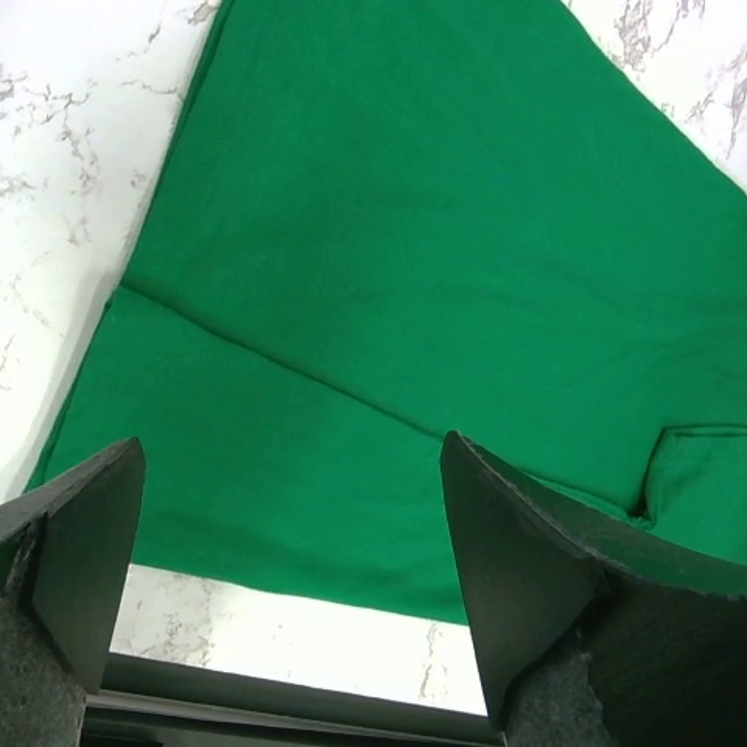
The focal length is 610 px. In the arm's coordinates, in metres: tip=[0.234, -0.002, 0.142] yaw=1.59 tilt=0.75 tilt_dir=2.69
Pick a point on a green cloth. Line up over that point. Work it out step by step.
Green cloth: at (428, 224)
Where the gripper would land: (179, 357)
Offset right in the picture: about 0.127 m
Offset up in the picture: about 0.056 m
Picture right, in the arm's axes = (cos(yaw), sin(yaw)) = (cos(1.59), sin(1.59)) = (-0.019, 1.000)
Picture up, in the arm's axes = (-sin(yaw), cos(yaw)) = (-1.000, -0.019)
Move = offset right * picture right + offset up * picture up = 0.127 * (-0.019, 1.000) + 0.056 * (-1.000, -0.019) = (-0.058, 0.126) m
Goal = tip + move = (0.234, -0.002) + (-0.058, 0.126) = (0.176, 0.124) m
Length of the move = sqrt((-0.058)^2 + 0.126^2) = 0.139 m
Lined up already (within 0.02 m)? 0.139 >= 0.02, so no
